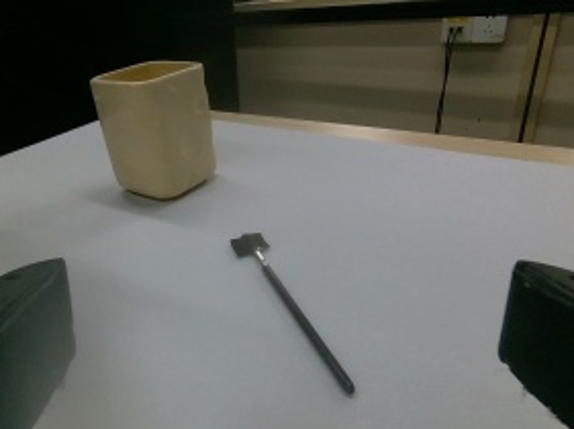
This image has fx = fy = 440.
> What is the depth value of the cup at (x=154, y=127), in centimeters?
~37.7 centimeters
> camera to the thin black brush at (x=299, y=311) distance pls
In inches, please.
~10.3 inches
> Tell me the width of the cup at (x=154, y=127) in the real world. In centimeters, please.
~10.0 centimeters
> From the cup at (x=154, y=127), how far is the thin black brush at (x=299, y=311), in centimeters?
~21.1 centimeters
